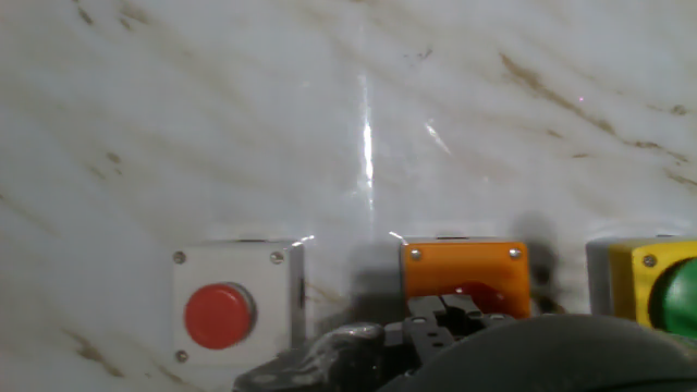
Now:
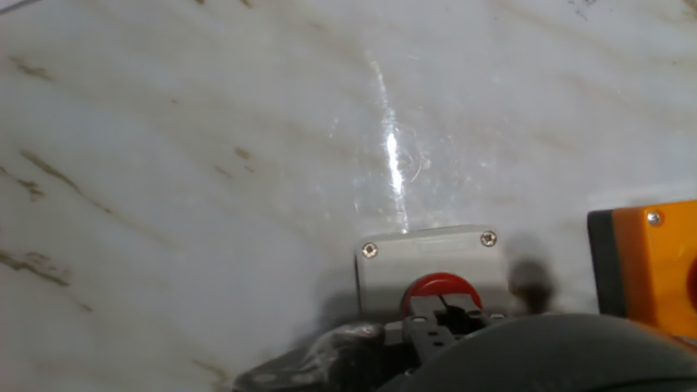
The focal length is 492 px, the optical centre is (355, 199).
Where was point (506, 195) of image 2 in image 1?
[332, 216]
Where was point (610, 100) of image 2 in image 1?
[429, 144]
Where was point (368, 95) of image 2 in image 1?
[225, 117]
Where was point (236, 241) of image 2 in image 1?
[100, 231]
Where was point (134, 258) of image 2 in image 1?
[15, 236]
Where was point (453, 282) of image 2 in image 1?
[225, 289]
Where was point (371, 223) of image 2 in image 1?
[216, 228]
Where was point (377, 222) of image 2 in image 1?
[221, 228]
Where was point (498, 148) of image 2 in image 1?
[330, 175]
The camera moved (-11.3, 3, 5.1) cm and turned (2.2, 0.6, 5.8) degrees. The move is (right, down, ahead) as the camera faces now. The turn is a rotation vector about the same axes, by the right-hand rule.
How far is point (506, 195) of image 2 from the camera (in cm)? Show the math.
In image 1: (332, 216)
Lens distortion: small
Without the rotation = (332, 216) rotated by (-2.2, -0.6, -5.8) degrees = (330, 237)
Shift in x = 330 - 506 = -176 px
Pixels from centre = 330 - 355 = -25 px
Depth = (focal length · move right - pixels from centre · move ahead) / shift = (492 · (-11.3) - (-25) · 5.1) / (-176) = (-5559.6 - (-127.5)) / (-176) = -5432.1 / (-176) = 30.9 cm
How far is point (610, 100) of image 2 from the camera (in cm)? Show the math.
In image 1: (429, 144)
Lens distortion: small
Without the rotation = (429, 144) rotated by (-2.2, -0.6, -5.8) degrees = (419, 156)
Shift in x = 419 - 610 = -191 px
Pixels from centre = 419 - 355 = 64 px
Depth = (focal length · move right - pixels from centre · move ahead) / shift = (492 · (-11.3) - 64 · 5.1) / (-191) = (-5559.6 - 326.4) / (-191) = -5886 / (-191) = 30.8 cm
